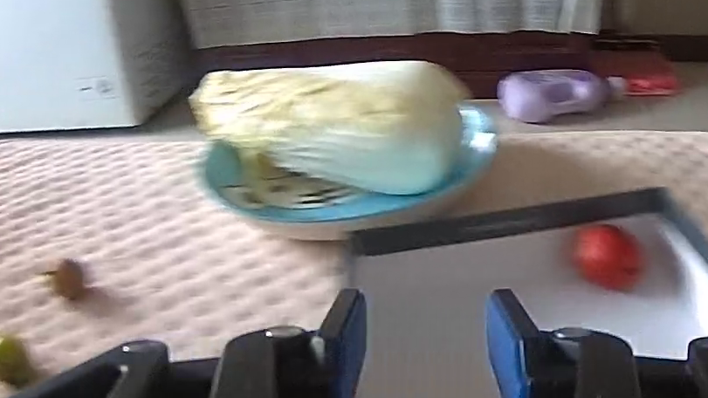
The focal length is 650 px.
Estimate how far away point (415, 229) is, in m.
0.325
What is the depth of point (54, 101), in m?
1.748
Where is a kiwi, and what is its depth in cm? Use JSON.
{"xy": [69, 277], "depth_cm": 34.0}
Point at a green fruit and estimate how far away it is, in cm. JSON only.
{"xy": [8, 360], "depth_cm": 26.8}
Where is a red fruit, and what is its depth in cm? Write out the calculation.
Location: (606, 253)
Edge pixels: (597, 287), (617, 226)
Size in the image = sqrt((617 - 597)**2 + (287 - 226)**2) = 64 px
Physical size ~ 3.3 cm
Distance from the camera = focal length * physical size / size in the image = 650 * 3.3 / 64 = 33.5 cm
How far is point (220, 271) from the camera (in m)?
0.368
